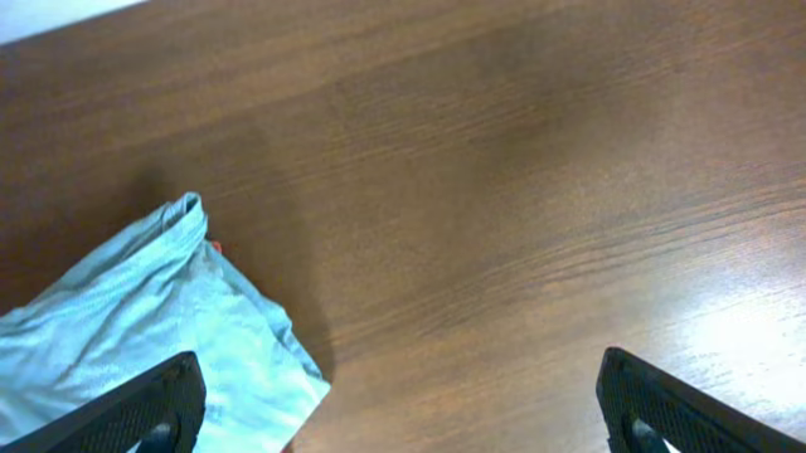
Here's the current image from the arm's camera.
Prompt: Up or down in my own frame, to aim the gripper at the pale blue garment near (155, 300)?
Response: down

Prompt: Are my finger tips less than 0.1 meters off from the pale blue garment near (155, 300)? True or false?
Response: false

